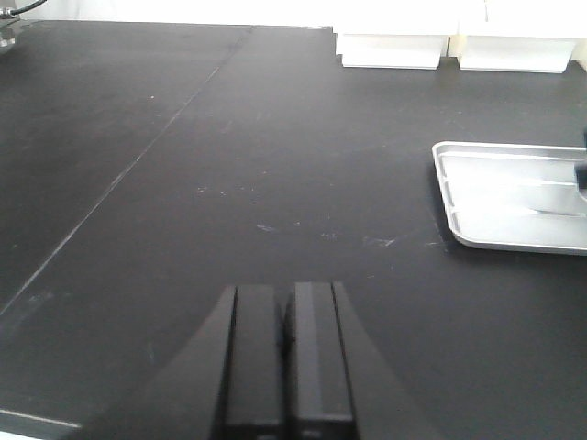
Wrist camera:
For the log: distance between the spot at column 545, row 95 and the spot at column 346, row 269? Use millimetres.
Around 395 millimeters, point to point.
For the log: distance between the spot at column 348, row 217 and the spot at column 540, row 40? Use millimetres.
Around 400 millimeters, point to point.
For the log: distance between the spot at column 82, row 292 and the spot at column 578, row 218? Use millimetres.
Around 372 millimeters, point to point.
